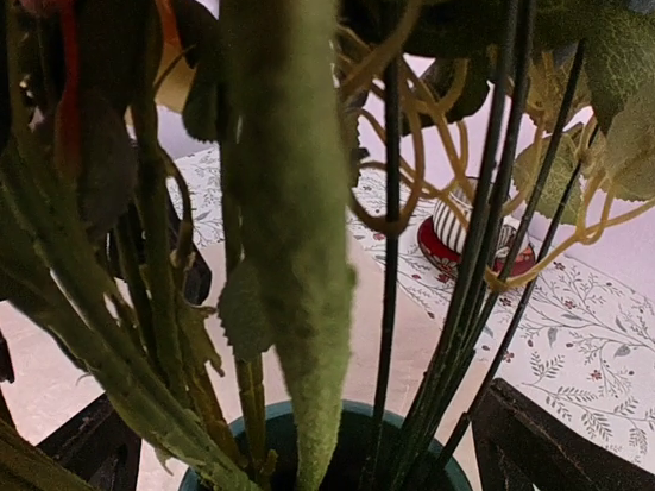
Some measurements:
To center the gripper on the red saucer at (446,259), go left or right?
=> right
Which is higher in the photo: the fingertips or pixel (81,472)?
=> the fingertips
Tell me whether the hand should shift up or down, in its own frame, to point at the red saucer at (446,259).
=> down
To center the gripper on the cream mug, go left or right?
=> right
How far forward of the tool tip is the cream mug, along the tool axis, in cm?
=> about 33.6 cm
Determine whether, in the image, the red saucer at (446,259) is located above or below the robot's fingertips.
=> above
